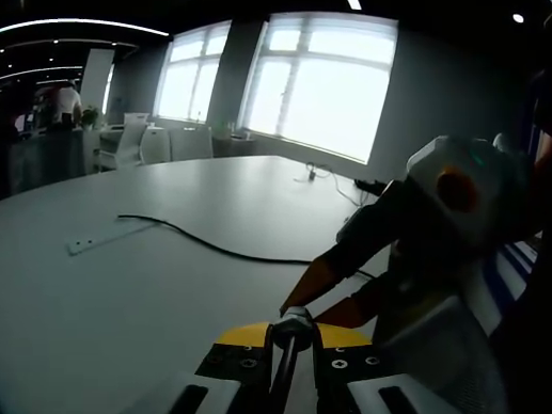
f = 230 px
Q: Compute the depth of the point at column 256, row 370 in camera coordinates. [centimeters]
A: The depth is 6.7 centimeters.
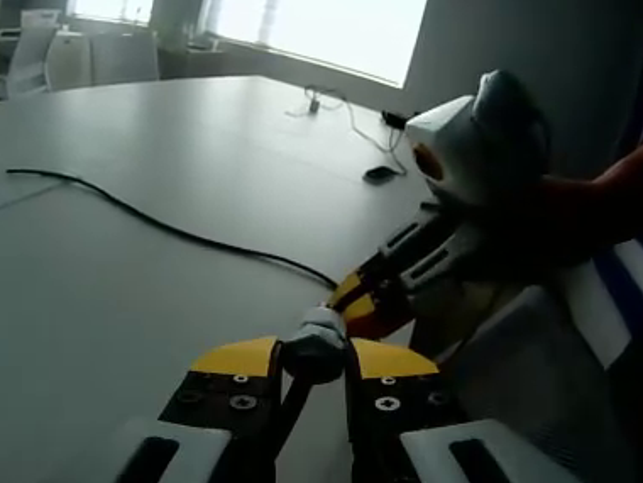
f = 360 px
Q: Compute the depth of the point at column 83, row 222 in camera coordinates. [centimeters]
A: The depth is 42.9 centimeters.
